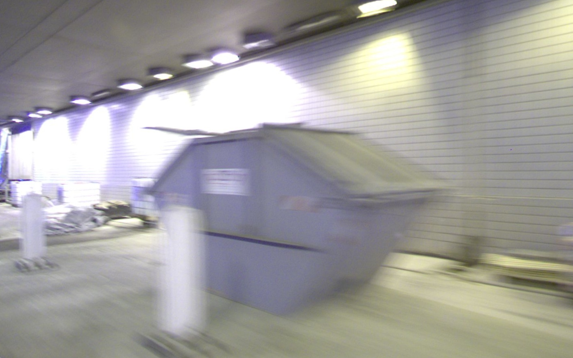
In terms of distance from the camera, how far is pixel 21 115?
21281mm

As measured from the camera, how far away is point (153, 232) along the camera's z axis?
1101 cm

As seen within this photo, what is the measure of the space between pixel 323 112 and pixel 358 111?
37.1 inches

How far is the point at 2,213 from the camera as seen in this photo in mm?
18203

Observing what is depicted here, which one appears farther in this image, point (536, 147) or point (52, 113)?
point (52, 113)

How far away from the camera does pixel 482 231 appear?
6078 mm

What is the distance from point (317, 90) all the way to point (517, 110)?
13.6 ft

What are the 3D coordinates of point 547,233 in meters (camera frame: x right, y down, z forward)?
(3.63, 0.73, 5.38)

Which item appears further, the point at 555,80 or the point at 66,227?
the point at 66,227

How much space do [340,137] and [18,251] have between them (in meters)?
7.29

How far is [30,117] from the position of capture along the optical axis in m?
20.7

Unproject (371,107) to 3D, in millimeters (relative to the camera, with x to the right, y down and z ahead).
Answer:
(1655, -1341, 7651)

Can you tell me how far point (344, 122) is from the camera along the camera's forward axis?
816cm

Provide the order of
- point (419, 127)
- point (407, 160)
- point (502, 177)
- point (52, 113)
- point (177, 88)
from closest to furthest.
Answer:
point (407, 160)
point (502, 177)
point (419, 127)
point (177, 88)
point (52, 113)

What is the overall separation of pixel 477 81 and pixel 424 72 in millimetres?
969

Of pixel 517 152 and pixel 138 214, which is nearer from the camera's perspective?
pixel 517 152

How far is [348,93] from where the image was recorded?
26.5 feet

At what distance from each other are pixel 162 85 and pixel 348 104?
24.5ft

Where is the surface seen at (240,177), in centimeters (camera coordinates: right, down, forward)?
(-50, -2, 461)

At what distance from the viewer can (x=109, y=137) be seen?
53.7ft

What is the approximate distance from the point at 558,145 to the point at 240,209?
4440 mm

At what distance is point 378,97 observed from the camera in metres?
7.50

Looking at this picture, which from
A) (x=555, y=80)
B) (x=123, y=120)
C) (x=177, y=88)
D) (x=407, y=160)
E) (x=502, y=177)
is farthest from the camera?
(x=123, y=120)
